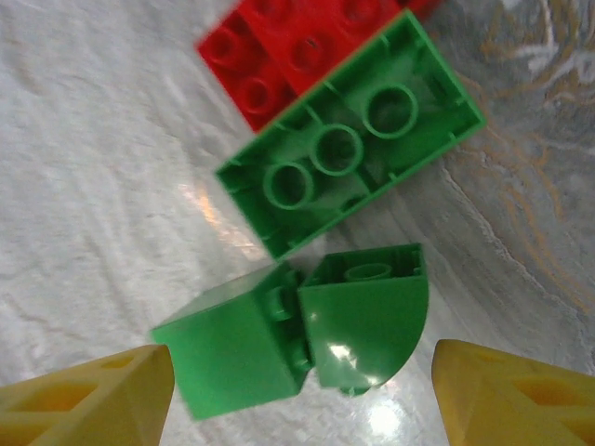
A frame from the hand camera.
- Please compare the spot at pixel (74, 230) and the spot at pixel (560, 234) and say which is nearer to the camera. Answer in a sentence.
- For the spot at pixel (74, 230) versus the spot at pixel (560, 234), closer to the camera is the spot at pixel (560, 234).
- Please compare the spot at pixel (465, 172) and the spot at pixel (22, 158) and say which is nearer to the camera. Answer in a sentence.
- For the spot at pixel (465, 172) versus the spot at pixel (22, 158), closer to the camera is the spot at pixel (465, 172).
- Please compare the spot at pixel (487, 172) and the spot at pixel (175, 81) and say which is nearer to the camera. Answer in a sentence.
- For the spot at pixel (487, 172) versus the spot at pixel (175, 81), closer to the camera is the spot at pixel (487, 172).
